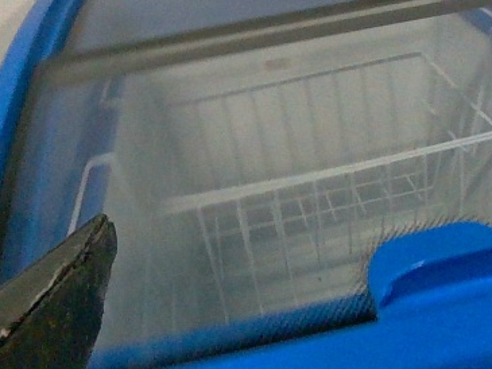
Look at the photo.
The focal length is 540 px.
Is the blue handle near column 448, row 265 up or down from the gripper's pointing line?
down
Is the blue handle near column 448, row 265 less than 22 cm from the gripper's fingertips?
yep
